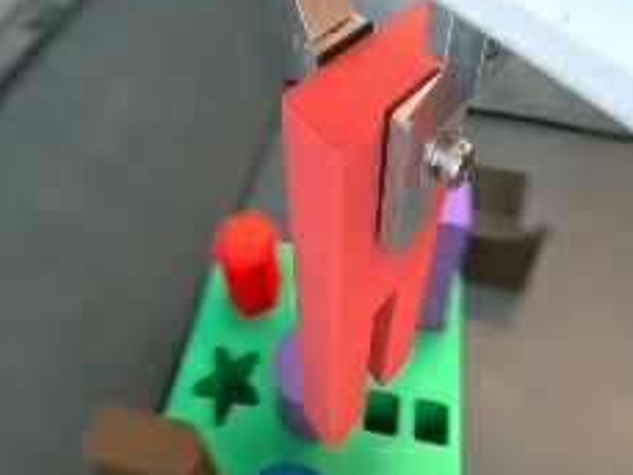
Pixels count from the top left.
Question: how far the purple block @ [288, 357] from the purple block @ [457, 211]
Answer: About 14.1 centimeters apart.

